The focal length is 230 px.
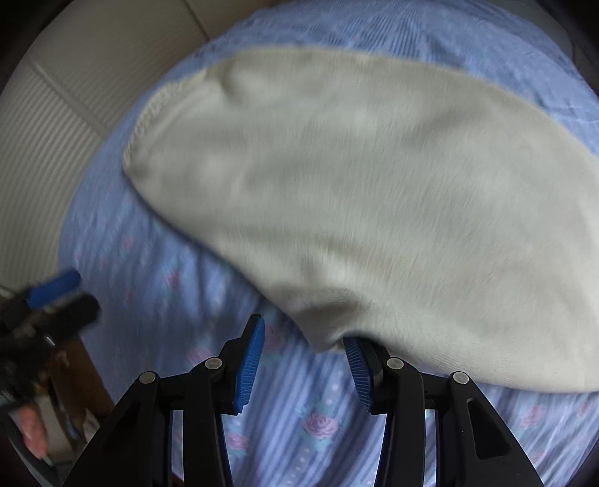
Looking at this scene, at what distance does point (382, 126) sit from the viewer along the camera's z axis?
13.3 centimetres

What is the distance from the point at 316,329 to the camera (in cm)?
11.5

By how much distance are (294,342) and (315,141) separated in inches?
5.19

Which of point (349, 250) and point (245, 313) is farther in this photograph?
point (245, 313)

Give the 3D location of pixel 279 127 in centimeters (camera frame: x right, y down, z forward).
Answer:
(-1.9, -10.3, 16.1)

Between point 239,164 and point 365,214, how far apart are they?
10.3cm

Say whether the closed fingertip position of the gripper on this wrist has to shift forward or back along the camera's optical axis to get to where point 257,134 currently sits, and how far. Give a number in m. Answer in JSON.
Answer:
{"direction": "forward", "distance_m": 0.037}

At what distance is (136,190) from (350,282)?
25.7 centimetres

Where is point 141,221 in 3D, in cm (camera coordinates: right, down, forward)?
(-16.5, -3.7, 19.1)

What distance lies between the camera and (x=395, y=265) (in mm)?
110

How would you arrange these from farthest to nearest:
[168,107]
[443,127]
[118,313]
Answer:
[168,107], [118,313], [443,127]

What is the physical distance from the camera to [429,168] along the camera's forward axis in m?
0.116

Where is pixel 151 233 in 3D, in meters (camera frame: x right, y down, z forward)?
(-0.142, -0.022, 0.181)

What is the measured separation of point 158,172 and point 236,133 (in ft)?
0.326

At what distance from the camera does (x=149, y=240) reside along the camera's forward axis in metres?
0.178

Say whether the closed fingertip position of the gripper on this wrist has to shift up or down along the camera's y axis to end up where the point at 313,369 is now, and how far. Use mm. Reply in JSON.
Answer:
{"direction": "down", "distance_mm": 30}

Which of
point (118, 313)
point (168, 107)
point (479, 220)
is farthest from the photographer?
point (168, 107)

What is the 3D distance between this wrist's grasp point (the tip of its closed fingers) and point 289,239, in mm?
48

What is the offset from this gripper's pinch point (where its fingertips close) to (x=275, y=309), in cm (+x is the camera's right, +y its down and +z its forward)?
(-1.8, -0.4, 1.2)

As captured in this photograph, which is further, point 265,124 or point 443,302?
point 265,124

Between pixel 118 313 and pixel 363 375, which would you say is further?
pixel 118 313

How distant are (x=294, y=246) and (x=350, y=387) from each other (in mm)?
89

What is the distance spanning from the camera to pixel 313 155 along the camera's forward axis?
14.1 centimetres

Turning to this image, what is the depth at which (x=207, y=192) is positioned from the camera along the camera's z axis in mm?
163

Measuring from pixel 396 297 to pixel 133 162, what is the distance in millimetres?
304

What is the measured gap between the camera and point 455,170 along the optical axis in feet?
0.362

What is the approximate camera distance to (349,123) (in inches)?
5.57
